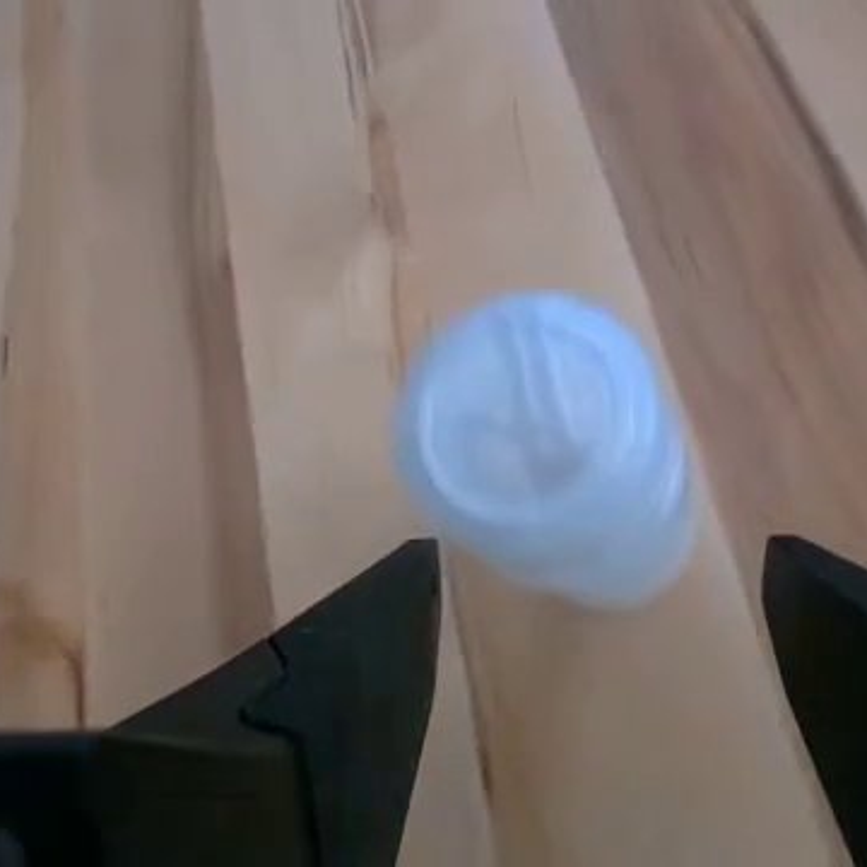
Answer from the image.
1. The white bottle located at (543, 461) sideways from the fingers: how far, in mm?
left by 10 mm
